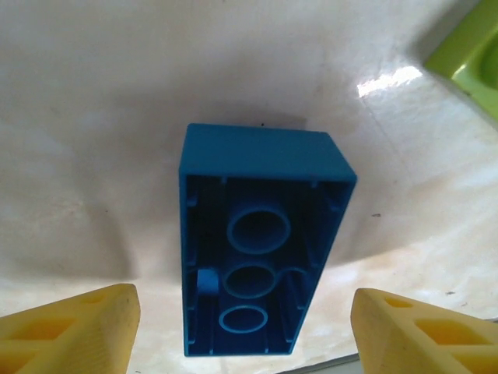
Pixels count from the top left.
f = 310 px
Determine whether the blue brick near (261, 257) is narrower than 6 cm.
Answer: Yes
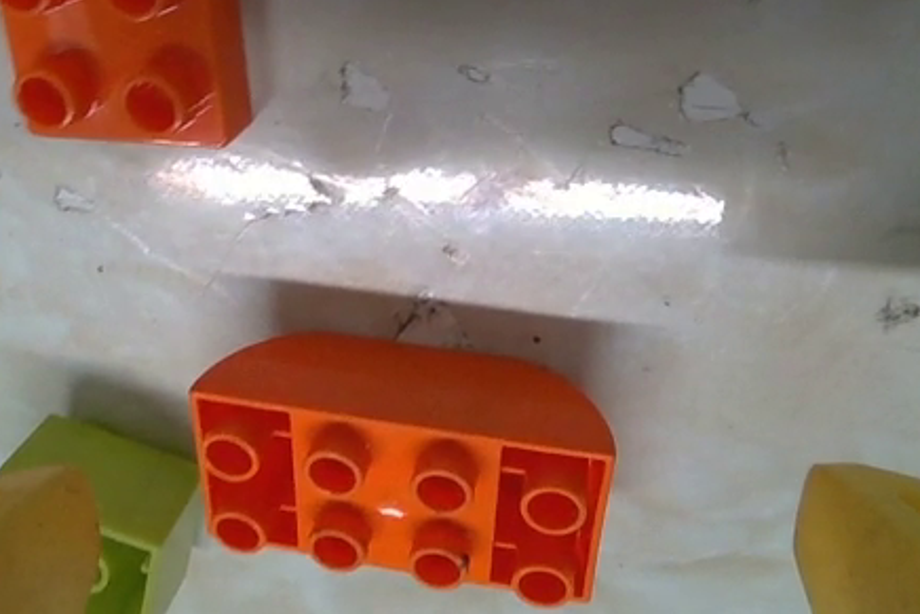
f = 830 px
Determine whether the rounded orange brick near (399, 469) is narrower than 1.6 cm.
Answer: No
